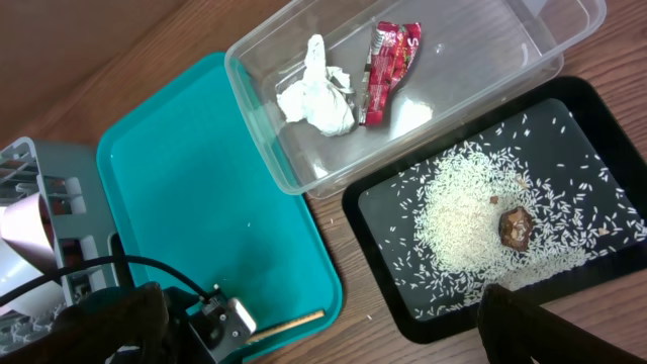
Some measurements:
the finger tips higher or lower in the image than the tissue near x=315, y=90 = lower
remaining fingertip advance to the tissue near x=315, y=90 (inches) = 12.9
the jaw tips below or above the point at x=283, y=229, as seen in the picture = below
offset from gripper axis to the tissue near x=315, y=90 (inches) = left: 0.3 and up: 0.2
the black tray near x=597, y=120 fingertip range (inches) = 14.5
